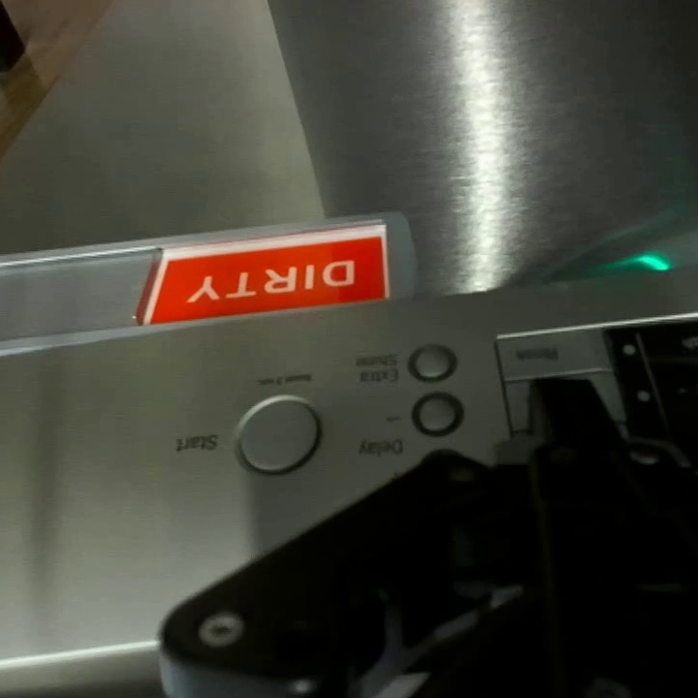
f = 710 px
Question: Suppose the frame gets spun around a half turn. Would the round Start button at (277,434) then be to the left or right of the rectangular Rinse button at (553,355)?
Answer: Right.

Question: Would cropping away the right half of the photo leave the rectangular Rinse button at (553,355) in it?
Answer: No.

